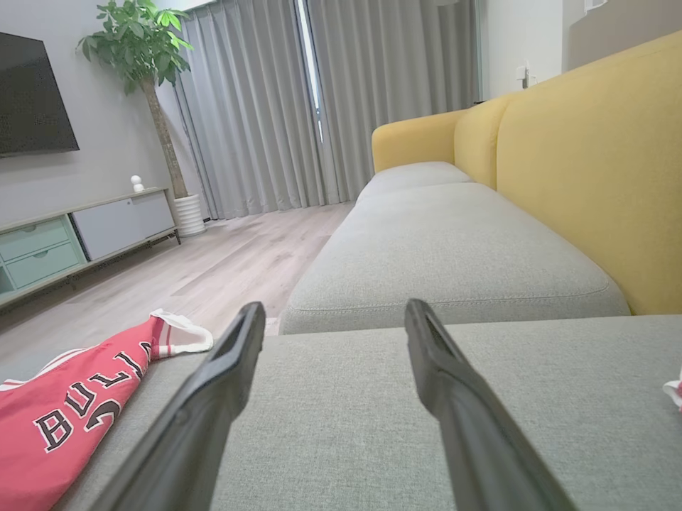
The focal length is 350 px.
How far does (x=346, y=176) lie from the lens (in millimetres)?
3646

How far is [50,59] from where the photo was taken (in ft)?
7.847

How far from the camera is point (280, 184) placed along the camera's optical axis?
379.2 cm

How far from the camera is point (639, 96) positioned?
53.6cm

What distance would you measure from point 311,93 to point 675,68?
3.377 metres

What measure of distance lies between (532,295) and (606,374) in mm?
253

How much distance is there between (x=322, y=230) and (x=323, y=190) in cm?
121.1

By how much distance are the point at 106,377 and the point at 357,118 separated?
346.6cm

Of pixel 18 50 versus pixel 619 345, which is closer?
pixel 619 345

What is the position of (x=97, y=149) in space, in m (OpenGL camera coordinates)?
(-1.889, 0.826, -2.697)

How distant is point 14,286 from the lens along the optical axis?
5.635 ft

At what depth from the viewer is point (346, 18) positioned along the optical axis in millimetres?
3243

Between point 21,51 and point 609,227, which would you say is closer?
point 609,227

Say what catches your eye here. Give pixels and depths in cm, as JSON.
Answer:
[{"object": "yellow backrest", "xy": [641, 164], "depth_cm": 52.3}]

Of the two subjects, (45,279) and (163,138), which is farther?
(163,138)

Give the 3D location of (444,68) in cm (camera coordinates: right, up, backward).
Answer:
(90.5, 164.1, -322.3)

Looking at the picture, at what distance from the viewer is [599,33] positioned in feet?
4.022

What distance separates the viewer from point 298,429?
10.37 inches
